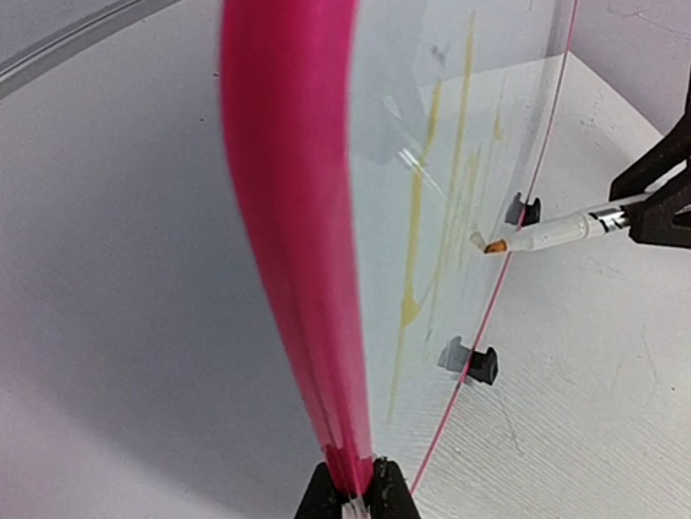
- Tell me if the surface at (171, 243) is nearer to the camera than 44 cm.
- yes
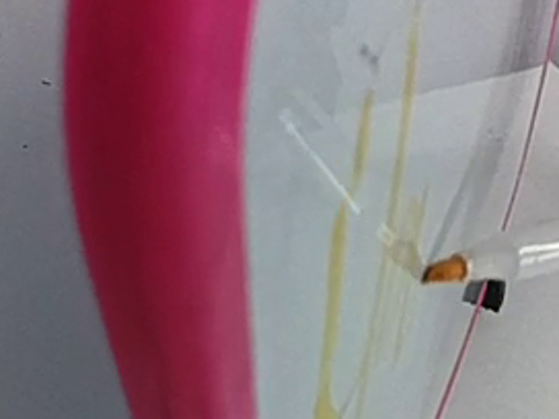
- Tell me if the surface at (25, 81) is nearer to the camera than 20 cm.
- no
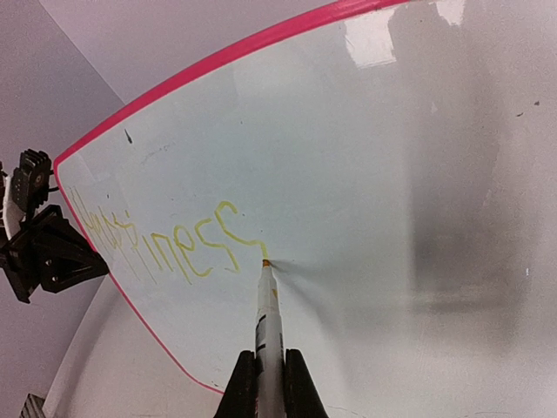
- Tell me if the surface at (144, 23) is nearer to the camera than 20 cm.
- no
